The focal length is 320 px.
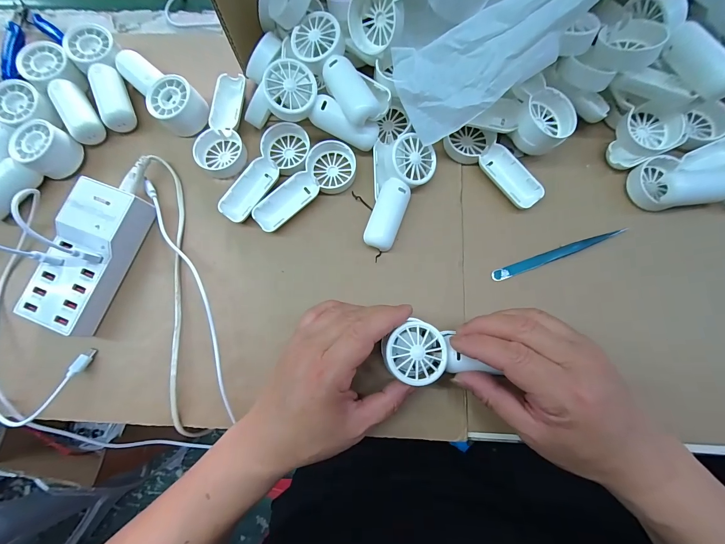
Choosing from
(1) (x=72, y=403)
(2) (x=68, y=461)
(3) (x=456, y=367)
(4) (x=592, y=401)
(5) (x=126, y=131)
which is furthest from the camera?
(2) (x=68, y=461)

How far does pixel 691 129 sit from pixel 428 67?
273mm

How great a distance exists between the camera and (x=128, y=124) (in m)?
0.326

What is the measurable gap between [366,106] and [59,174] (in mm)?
323

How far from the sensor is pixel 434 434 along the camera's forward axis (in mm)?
272

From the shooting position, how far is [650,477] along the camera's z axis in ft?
0.647

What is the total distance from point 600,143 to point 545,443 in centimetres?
28.5

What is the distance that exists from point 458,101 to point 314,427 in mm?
277

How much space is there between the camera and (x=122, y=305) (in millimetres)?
303

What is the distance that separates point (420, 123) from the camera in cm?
28.4

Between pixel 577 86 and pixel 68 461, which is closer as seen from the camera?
pixel 577 86

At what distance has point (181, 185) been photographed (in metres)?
0.321

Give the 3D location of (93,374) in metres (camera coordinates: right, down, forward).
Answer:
(-0.245, 0.093, 0.288)

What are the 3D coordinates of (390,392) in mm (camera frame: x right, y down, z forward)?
(21, 93, 244)

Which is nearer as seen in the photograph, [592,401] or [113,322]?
[592,401]

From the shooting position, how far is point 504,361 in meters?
0.207

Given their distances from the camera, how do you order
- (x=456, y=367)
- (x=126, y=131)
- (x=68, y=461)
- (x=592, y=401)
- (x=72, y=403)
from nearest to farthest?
(x=592, y=401) → (x=456, y=367) → (x=72, y=403) → (x=126, y=131) → (x=68, y=461)

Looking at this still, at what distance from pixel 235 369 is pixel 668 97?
44.9 cm

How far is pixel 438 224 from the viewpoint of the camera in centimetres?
30.9

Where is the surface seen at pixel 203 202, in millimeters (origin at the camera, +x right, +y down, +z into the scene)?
(-157, -68, 312)

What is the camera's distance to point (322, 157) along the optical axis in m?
0.319

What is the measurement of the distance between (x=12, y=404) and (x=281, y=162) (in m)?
0.322
